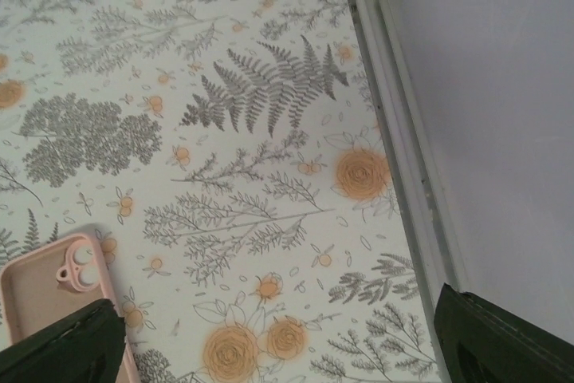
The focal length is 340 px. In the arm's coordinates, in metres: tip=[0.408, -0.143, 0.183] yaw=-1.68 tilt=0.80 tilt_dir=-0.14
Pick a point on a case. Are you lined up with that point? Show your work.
Case: at (53, 281)
Spot straight below the gripper: (283, 319)
Gap right in the image ~ -0.178 m
Gap up in the image ~ 0.027 m
Image right, in the arm's axes = (cos(yaw), sin(yaw)) = (cos(-1.68), sin(-1.68)) = (-0.109, -0.994)
Image up, in the arm's axes = (-sin(yaw), cos(yaw)) = (0.994, -0.109)
Move = gap right * image right + gap up * image up = -0.178 * (-0.109, -0.994) + 0.027 * (0.994, -0.109) = (0.046, 0.174) m
New position = tip + move = (0.408, -0.143) + (0.046, 0.174) = (0.454, 0.031) m
Distance to move = sqrt(0.046**2 + 0.174**2) = 0.180 m
Lined up (within 0.02 m)? 0.180 >= 0.02, so no
